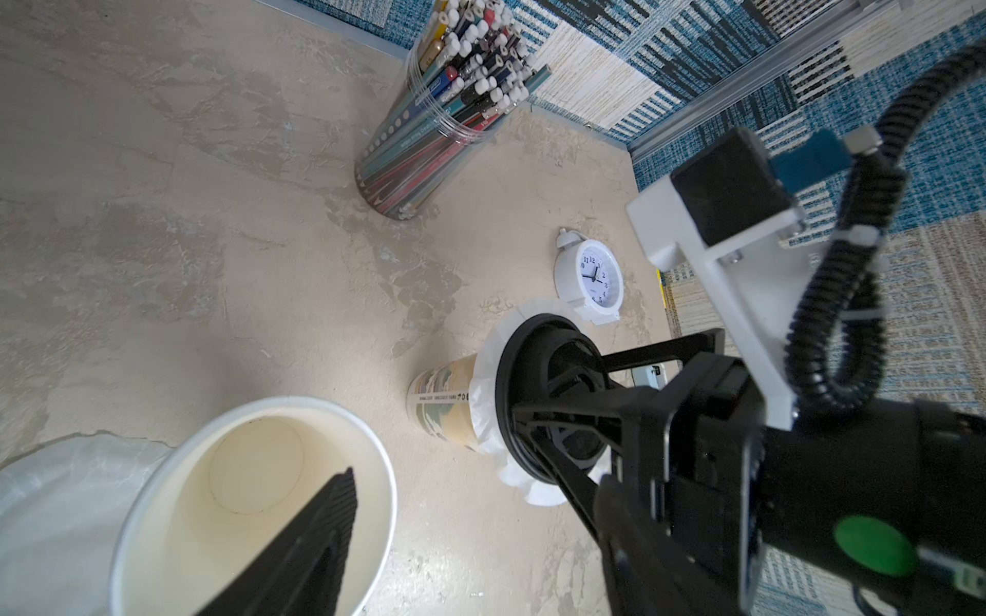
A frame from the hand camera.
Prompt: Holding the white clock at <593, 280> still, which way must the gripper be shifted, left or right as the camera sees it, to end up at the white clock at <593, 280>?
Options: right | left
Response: right

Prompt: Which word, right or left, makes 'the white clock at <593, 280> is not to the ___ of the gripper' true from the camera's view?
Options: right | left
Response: left

